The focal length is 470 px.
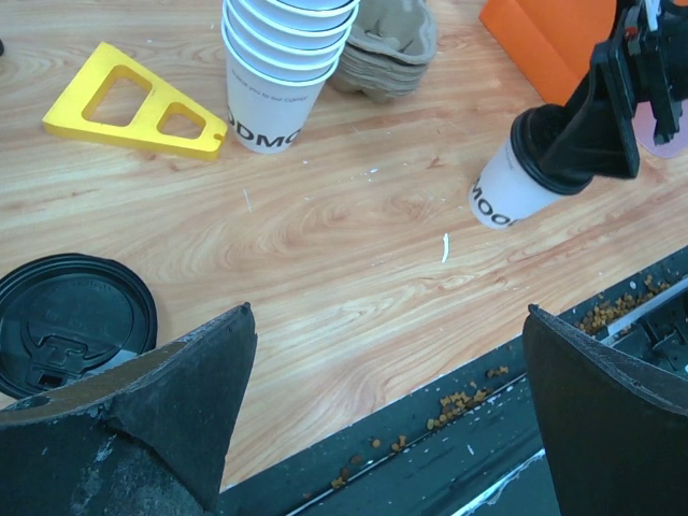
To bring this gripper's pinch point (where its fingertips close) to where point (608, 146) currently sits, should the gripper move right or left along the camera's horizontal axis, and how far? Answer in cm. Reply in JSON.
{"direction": "right", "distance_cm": 18.1}

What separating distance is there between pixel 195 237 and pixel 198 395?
1.009ft

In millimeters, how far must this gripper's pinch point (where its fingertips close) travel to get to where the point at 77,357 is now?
233

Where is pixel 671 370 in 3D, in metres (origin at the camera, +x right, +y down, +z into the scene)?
(0.369, 0.127, 0.484)

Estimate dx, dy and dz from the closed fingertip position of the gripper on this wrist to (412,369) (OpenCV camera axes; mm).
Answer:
(46, 79, 256)

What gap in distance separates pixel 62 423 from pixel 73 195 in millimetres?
368

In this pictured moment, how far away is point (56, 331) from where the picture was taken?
298 millimetres

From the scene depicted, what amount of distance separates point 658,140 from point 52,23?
1.688 ft

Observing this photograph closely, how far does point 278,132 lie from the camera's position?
414mm

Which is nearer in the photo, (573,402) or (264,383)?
(573,402)

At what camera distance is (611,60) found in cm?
27.2

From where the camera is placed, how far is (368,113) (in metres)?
0.505

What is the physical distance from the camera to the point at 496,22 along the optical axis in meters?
0.612

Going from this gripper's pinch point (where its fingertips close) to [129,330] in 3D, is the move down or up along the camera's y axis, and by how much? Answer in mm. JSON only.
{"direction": "down", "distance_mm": 28}

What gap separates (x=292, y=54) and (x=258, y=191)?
14.0 centimetres

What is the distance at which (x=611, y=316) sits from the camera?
0.511 m

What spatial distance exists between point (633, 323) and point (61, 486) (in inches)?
22.63

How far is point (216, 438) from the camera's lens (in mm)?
118

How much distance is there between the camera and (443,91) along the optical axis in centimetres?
55.2

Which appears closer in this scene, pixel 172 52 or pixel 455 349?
pixel 455 349

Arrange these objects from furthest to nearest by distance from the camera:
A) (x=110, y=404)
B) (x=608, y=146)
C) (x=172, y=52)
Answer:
(x=172, y=52), (x=608, y=146), (x=110, y=404)

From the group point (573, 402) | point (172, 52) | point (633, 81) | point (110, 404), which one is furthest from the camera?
point (172, 52)

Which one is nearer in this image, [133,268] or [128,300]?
[128,300]

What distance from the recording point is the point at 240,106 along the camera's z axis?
39.1 cm

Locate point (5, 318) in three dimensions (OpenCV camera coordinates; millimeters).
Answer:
(-197, 36, 291)

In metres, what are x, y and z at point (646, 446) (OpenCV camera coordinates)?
(0.051, 0.032, 0.073)

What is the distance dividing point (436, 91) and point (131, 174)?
0.347 m
